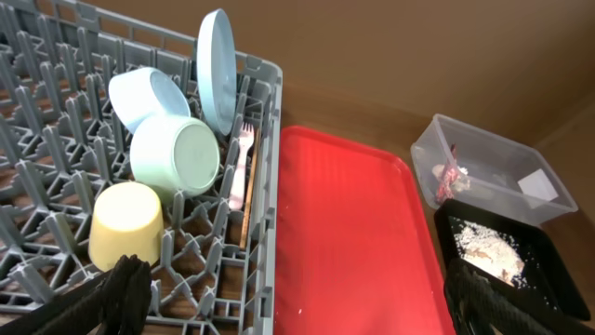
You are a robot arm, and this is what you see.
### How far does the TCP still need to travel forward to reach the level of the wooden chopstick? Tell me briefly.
Looks like 10.7 in.

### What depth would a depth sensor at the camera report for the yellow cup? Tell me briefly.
It's roughly 10.9 in from the lens.

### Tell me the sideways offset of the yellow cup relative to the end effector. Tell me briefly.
For the yellow cup: 6.2 in left.

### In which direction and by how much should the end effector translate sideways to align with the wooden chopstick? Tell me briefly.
Close to 2.9 in left.

